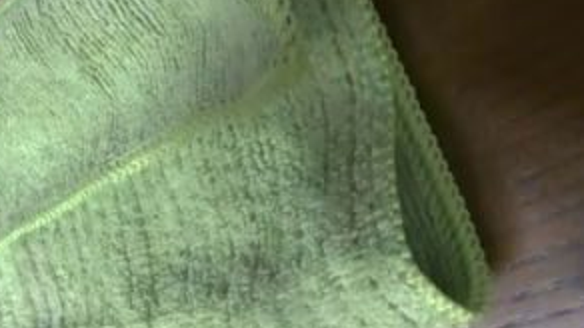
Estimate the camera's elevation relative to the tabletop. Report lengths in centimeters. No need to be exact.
about 12 cm
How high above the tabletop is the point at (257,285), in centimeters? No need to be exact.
about 2 cm
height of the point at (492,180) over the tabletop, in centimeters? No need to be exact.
about 0 cm
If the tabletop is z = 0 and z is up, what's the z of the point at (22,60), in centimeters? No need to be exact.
about 2 cm
